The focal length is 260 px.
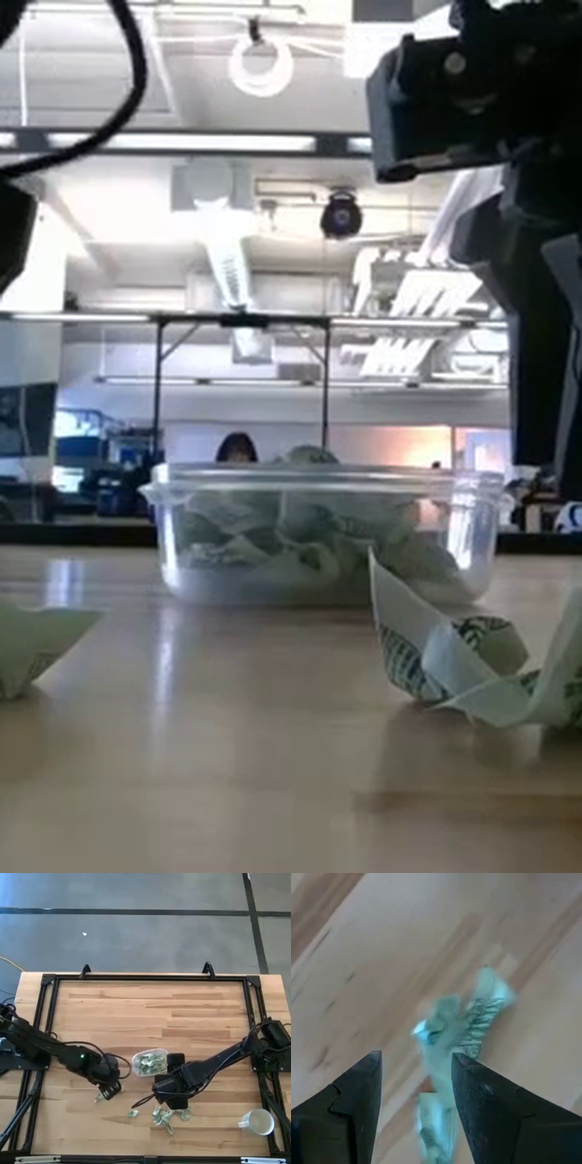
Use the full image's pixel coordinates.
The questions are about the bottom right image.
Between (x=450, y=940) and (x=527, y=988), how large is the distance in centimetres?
5.2

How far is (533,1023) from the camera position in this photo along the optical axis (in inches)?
6.24

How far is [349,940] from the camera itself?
0.12m

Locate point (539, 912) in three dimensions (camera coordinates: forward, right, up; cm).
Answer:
(14.5, 5.3, 5.5)

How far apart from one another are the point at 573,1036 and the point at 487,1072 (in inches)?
4.05

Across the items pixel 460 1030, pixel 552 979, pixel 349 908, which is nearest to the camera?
pixel 349 908

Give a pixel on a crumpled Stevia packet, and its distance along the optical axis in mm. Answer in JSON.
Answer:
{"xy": [459, 1026], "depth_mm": 133}

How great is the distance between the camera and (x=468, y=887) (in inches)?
5.10

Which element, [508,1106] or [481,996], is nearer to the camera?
[508,1106]

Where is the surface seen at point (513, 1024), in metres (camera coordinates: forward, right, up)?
(0.154, 0.042, -0.003)

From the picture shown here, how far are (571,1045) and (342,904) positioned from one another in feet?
0.50

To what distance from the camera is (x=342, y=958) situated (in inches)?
4.56

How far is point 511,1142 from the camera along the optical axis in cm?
6.6

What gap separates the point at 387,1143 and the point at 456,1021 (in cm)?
7.8

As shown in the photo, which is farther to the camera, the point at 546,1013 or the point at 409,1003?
the point at 546,1013

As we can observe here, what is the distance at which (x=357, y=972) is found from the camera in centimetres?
11.9

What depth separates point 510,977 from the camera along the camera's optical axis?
147 millimetres

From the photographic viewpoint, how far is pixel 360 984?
0.12 metres
